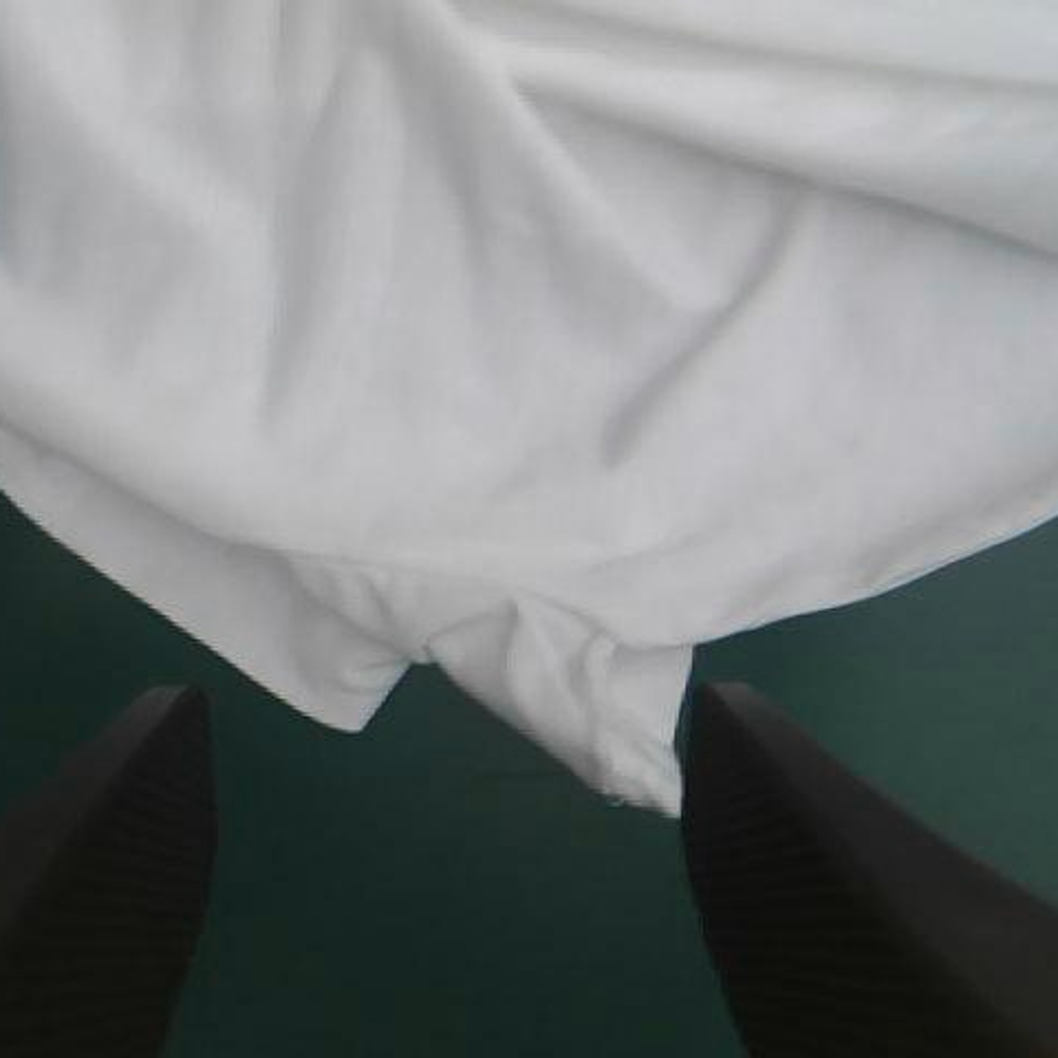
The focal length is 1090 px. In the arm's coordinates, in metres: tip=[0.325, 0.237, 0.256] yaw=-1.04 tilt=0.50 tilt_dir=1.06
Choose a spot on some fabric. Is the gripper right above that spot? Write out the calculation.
Fabric: pixel (534, 347)
Going straight down, the gripper lands at: (594, 646)
Gap right in the picture: about -0.017 m
Gap up in the picture: about 0.076 m
Picture right, in the arm's axes = (cos(yaw), sin(yaw)) = (cos(-1.04), sin(-1.04)) = (0.506, -0.862)
Picture up, in the arm's axes = (-sin(yaw), cos(yaw)) = (0.862, 0.506)
Move = gap right * picture right + gap up * picture up = -0.017 * (0.506, -0.862) + 0.076 * (0.862, 0.506) = (0.057, 0.053) m
New position = tip + move = (0.325, 0.237) + (0.057, 0.053) = (0.382, 0.290) m
Distance to move = sqrt(0.057^2 + 0.053^2) = 0.078 m
Lined up (within 0.02 m)? 0.078 >= 0.02, so no
